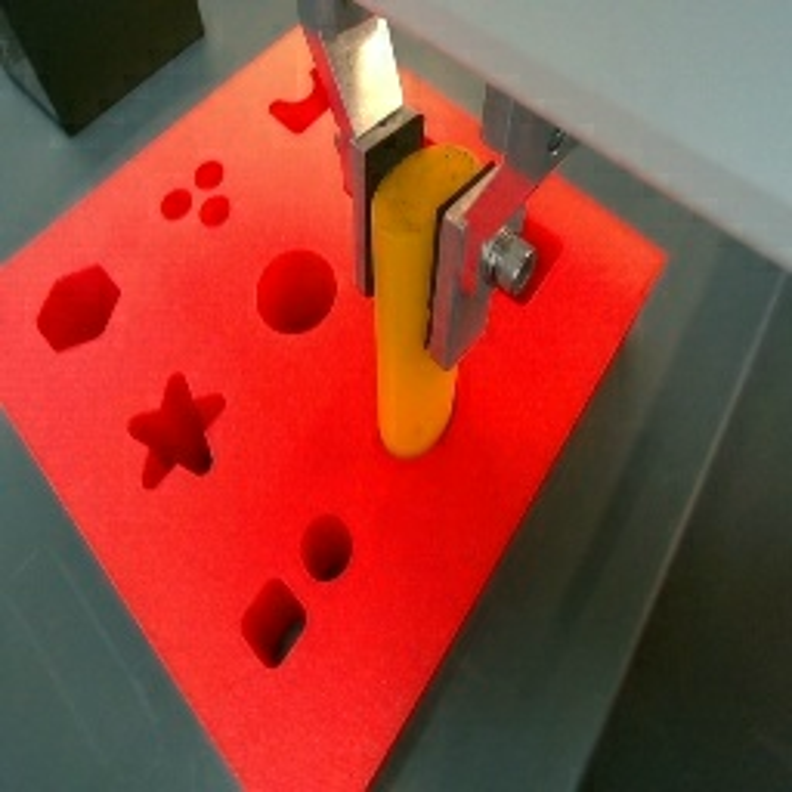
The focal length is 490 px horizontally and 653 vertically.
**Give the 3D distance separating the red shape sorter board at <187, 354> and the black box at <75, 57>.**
~21.4 cm

